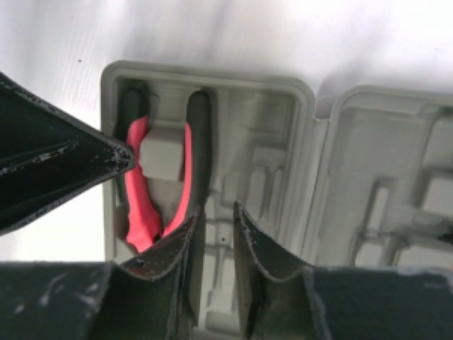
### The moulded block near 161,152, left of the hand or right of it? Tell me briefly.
My answer: left.

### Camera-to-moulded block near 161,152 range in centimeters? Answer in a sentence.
The moulded block near 161,152 sits about 17.5 centimetres away.

